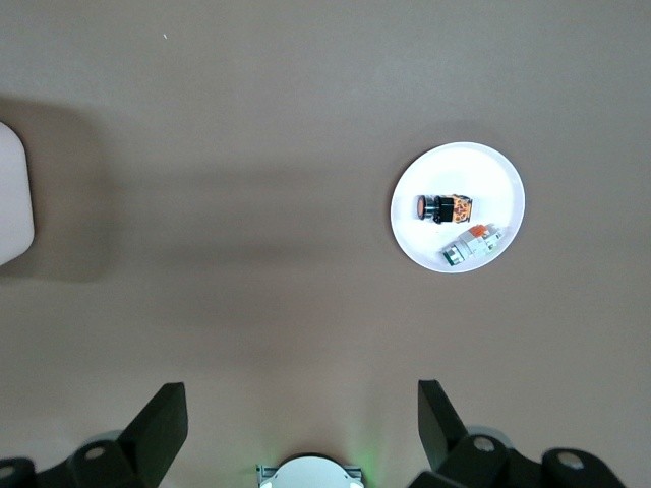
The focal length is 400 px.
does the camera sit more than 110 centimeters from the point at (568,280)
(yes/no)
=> No.
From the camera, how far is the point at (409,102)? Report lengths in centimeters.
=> It's roughly 51.7 centimeters from the lens.
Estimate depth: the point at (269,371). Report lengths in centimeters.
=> 64.3 centimeters.
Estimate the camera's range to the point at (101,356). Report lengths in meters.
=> It's roughly 0.638 meters from the lens.
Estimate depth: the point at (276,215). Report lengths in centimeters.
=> 56.5 centimeters.
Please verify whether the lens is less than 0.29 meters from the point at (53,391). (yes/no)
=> No.
